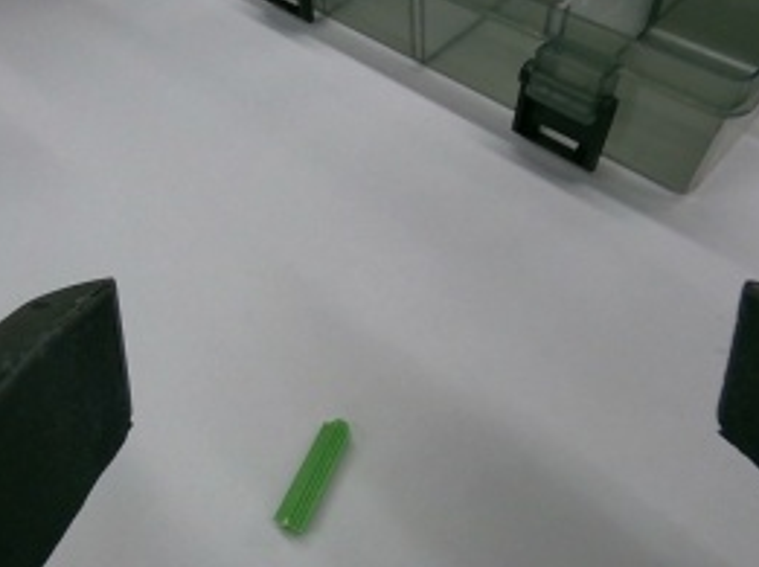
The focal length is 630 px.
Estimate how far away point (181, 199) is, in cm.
19.1
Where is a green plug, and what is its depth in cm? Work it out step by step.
Location: (312, 478)
Edge pixels: (285, 534), (343, 420)
Size in pixels = √((343 − 285)² + (534 − 420)²) = 128 px
Actual size ≈ 2.6 cm
Distance from the camera = focal length × actual size ÷ size in pixels = 630 × 2.6 ÷ 128 = 12.8 cm
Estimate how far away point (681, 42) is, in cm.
20.9
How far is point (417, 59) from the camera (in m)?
0.21
